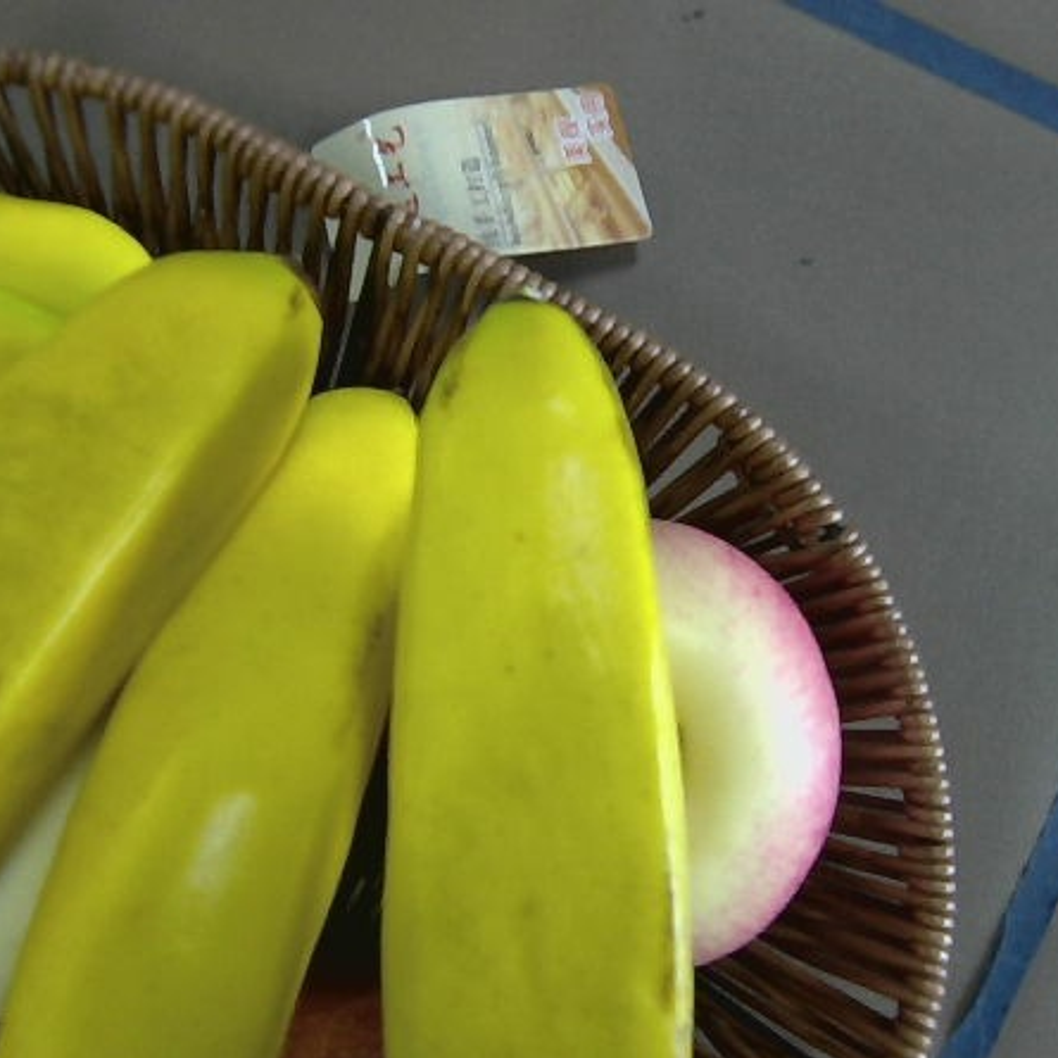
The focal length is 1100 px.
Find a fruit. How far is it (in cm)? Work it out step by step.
Position in the image: (757, 714)
Edge pixels: (738, 549), (774, 916)
Apparent span = sqrt((774 - 738)**2 + (916 - 549)**2) = 369 px
Actual span ~ 6.1 cm
Distance = focal length * actual span / apparent span = 1100 * 6.1 / 369 = 18.2 cm
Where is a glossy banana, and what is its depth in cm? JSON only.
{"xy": [536, 952], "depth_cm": 12.5}
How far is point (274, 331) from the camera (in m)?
0.171
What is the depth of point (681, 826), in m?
0.132
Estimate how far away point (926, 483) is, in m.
0.253
